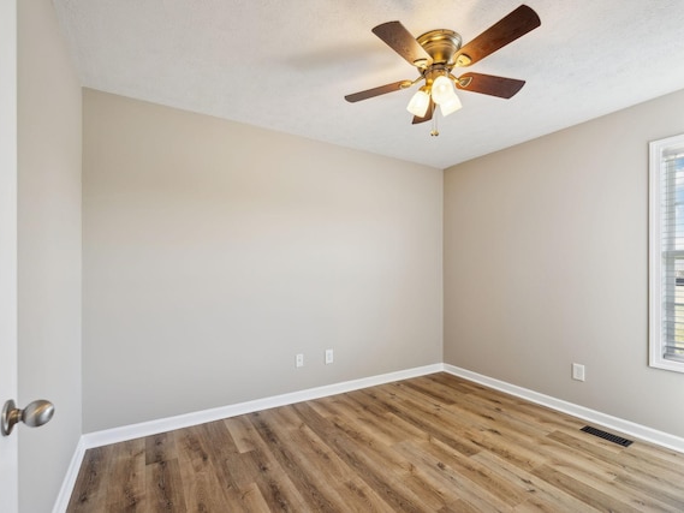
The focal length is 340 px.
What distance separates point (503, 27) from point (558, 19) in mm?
522

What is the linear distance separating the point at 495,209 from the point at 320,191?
1.82 metres

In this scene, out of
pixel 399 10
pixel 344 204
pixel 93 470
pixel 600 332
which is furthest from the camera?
pixel 344 204

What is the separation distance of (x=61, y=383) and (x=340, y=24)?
7.71ft

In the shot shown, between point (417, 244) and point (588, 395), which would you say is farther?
point (417, 244)

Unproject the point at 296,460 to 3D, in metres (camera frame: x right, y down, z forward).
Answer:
(-0.30, 1.33, 2.23)

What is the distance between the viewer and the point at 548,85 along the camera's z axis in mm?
2261

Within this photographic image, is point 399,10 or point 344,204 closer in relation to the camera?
point 399,10

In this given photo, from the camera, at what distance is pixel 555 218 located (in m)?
3.00

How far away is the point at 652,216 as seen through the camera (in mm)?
2435

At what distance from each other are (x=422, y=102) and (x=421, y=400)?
257cm

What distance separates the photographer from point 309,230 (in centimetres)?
324

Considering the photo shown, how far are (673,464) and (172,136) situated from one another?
13.5 feet

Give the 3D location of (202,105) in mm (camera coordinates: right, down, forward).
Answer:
(-1058, -1151, 2611)

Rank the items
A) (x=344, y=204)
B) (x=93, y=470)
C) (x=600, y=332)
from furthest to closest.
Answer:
(x=344, y=204)
(x=600, y=332)
(x=93, y=470)

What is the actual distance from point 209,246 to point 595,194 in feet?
10.4

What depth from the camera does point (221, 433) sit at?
2576 millimetres

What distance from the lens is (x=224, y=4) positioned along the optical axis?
5.38 feet

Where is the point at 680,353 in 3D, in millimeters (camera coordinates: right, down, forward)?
(2357, 677, 2335)

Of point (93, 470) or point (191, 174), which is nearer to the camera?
point (93, 470)

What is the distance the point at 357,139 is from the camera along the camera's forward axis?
10.8ft

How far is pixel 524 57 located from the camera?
6.47ft

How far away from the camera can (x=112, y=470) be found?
2.13 metres
